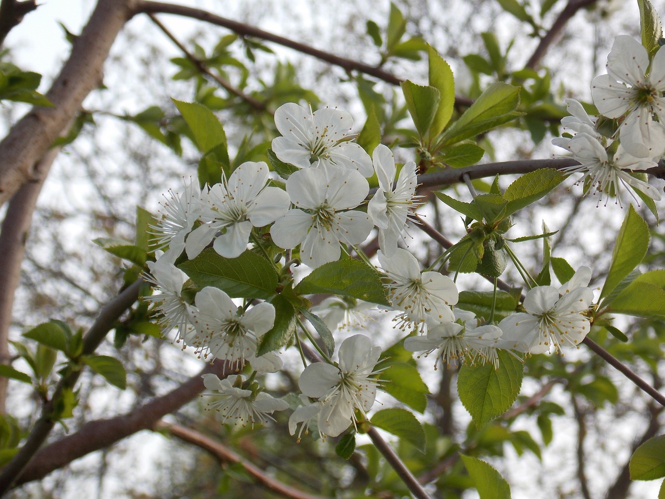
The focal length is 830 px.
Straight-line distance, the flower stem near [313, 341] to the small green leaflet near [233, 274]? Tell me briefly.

3.4 centimetres

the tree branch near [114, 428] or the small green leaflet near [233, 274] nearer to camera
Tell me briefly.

The small green leaflet sits closer.

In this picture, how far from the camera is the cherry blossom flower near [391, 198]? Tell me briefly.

Looks like 24.5 centimetres.

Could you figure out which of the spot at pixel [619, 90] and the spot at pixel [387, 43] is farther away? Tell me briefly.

Looks like the spot at pixel [387, 43].

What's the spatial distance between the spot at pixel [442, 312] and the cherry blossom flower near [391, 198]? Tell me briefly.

I'd say 3.6 centimetres.

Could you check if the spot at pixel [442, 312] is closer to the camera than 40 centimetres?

yes

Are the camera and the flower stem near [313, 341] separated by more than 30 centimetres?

no

